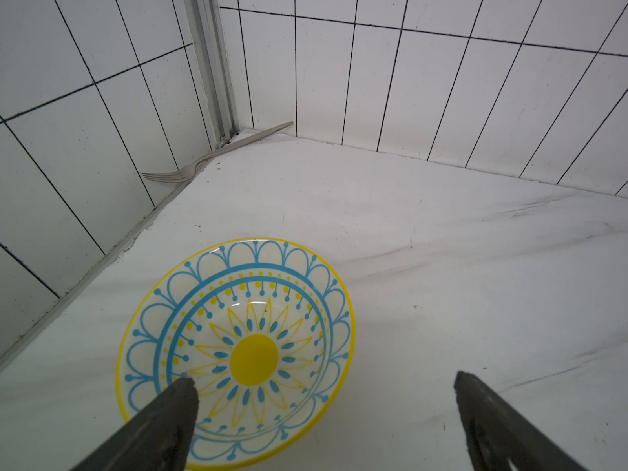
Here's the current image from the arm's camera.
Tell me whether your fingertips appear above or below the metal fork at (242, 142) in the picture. The fingertips appear below the metal fork at (242, 142) in the picture.
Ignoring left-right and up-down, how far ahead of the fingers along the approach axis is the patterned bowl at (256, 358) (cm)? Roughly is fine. Something like 6 cm.
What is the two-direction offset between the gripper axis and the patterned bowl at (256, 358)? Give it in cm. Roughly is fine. The gripper should go 4 cm to the left and 6 cm down.
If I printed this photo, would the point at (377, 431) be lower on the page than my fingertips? Yes.
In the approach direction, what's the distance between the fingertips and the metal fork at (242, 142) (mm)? Approx. 335 mm.
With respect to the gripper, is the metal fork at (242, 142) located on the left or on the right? My answer: left.
